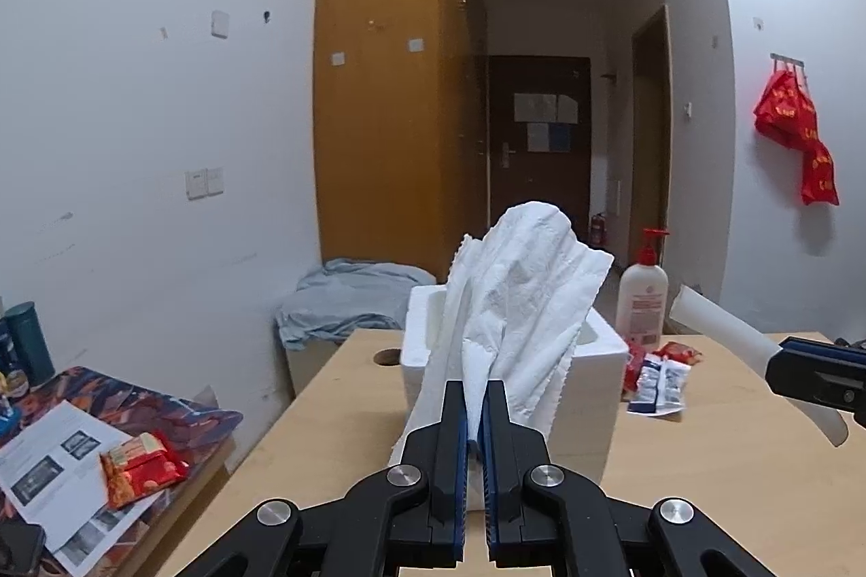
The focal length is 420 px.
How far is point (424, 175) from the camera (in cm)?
176.5
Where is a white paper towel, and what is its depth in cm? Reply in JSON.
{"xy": [523, 288], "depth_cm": 15.2}
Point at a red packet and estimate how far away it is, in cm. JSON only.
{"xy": [142, 466], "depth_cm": 32.0}
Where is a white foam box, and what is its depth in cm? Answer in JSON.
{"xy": [580, 439], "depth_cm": 32.7}
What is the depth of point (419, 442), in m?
0.095
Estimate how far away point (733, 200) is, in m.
1.520
